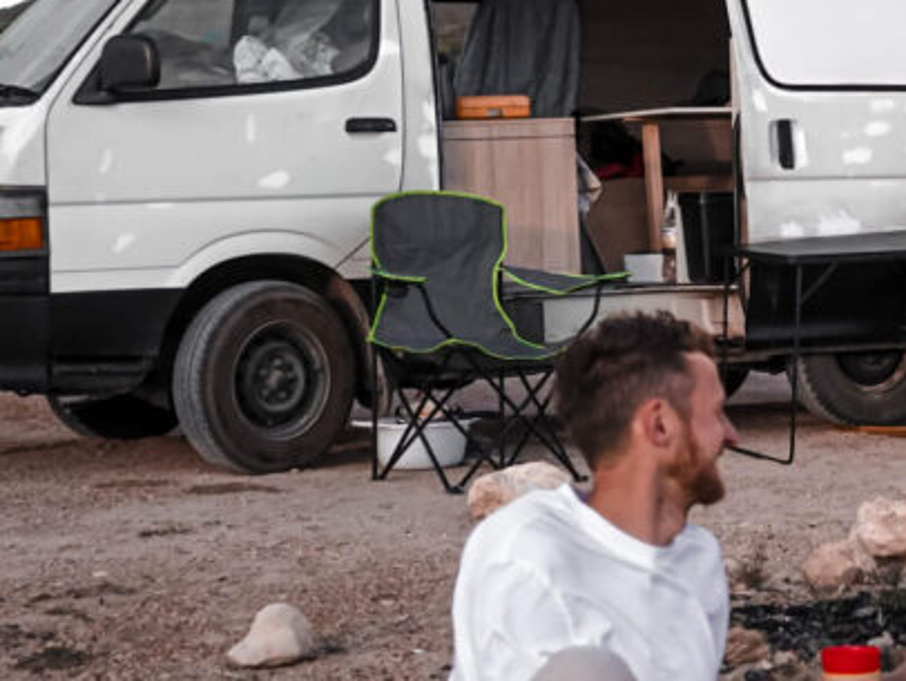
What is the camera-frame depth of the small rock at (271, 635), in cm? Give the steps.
Edges: (226, 652), (315, 652)
True size parallel to the image plane ≈ 19.9 cm
Apparent size = 315 - 226 = 89 px
Focal length ≈ 1940 px
Depth = focal length * true size / apparent size = 1940 * 19.9 / 89 = 433.8 cm
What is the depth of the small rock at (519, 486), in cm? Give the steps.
Edges: (466, 510), (565, 470)
True size parallel to the image plane ≈ 32.0 cm
Apparent size = sqrt((565 - 466)^2 + (510 - 470)^2) = 107 px
Depth = focal length * true size / apparent size = 1940 * 32.0 / 107 = 580.2 cm
